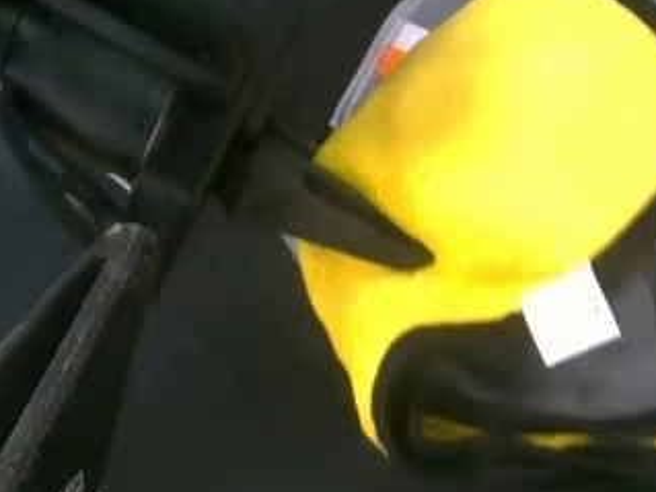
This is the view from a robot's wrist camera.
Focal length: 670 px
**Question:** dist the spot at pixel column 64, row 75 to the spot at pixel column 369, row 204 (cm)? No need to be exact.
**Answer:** roughly 10 cm

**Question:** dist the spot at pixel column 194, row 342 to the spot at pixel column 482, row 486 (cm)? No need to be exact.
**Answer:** roughly 20 cm

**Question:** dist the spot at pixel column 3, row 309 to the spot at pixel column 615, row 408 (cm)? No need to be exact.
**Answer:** roughly 44 cm

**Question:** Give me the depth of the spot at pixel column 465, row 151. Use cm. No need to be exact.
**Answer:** roughly 22 cm

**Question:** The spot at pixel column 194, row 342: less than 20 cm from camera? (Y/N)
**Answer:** N

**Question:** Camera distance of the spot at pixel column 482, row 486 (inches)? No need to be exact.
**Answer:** roughly 14 in

